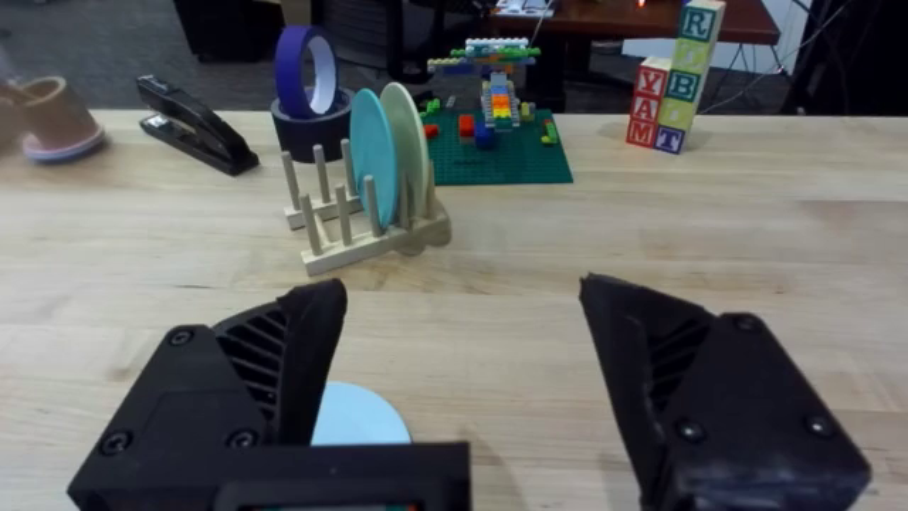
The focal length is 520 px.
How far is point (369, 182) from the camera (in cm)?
39.5
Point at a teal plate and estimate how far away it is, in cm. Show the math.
Location: (371, 128)
Edge pixels: (364, 89), (383, 227)
Apparent span = √((383 − 364)² + (227 − 89)²) = 139 px
Actual span ≈ 11.0 cm
Depth = focal length × actual span / apparent span = 520 × 11.0 / 139 = 41.2 cm
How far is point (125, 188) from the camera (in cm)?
52.5
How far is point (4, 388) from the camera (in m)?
0.342
